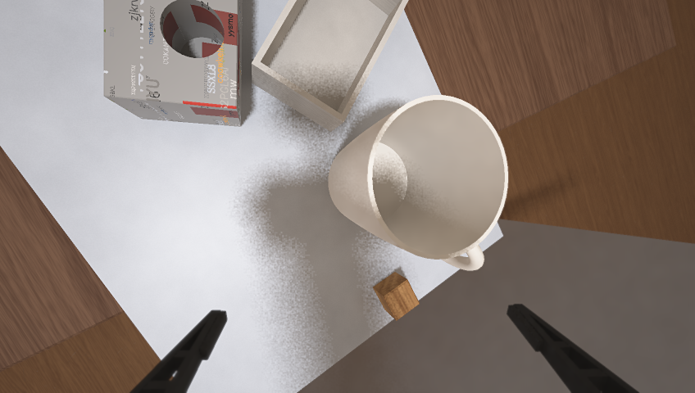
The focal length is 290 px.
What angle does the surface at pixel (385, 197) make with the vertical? roughly 90°
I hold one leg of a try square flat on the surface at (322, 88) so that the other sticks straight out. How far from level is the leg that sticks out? roughly 90°
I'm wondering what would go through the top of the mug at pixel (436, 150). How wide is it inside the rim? roughly 8.8 cm
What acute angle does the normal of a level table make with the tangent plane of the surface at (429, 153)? roughly 4°
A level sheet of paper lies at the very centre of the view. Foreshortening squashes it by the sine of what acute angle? roughly 72°
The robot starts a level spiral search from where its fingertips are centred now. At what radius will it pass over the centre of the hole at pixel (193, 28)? roughly 15.7 cm
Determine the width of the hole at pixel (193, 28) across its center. roughly 3.5 cm
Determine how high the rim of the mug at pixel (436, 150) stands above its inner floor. roughly 10.8 cm
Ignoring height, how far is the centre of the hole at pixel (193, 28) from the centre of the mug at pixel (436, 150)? roughly 16.6 cm
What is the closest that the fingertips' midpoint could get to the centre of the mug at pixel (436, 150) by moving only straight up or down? roughly 8.1 cm
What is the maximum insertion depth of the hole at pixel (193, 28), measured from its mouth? roughly 4.7 cm
